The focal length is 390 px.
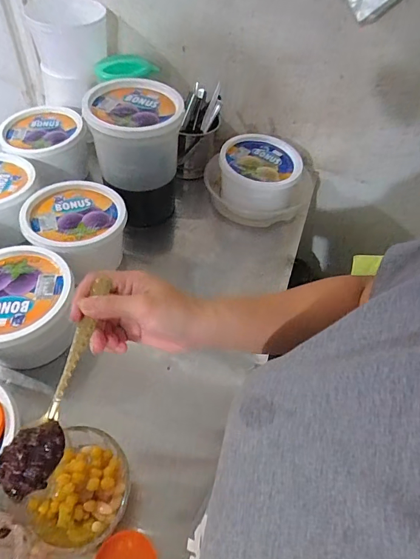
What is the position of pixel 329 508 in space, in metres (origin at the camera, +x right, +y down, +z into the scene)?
(0.065, 0.125, 0.209)

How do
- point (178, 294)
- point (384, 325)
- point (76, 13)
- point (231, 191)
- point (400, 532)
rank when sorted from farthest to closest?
point (76, 13) → point (231, 191) → point (178, 294) → point (384, 325) → point (400, 532)

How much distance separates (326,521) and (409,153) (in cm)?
93.9

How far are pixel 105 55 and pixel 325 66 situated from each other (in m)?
0.51

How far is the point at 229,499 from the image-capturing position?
243 mm

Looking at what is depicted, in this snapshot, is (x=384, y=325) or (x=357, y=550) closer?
(x=357, y=550)

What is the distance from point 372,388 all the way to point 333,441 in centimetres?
3.9

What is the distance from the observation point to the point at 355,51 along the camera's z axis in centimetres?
78.0

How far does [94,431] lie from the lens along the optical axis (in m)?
0.45

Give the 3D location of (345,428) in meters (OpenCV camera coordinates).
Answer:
(0.081, 0.089, 0.230)

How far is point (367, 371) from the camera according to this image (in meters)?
0.24

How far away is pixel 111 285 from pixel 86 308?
1.26 inches

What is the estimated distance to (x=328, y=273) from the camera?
126.2 centimetres

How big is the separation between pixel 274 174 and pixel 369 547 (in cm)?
72.4

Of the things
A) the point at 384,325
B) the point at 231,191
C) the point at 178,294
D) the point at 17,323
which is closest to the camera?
the point at 384,325

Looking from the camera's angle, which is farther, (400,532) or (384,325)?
(384,325)

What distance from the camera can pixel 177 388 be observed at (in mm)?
576

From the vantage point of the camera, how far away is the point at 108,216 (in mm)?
686

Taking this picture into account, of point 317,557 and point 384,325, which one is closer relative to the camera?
point 317,557

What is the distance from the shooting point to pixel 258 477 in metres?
0.24

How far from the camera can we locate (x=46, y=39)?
2.690ft

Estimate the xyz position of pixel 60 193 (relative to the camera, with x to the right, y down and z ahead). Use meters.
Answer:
(-0.272, -0.157, 0.704)
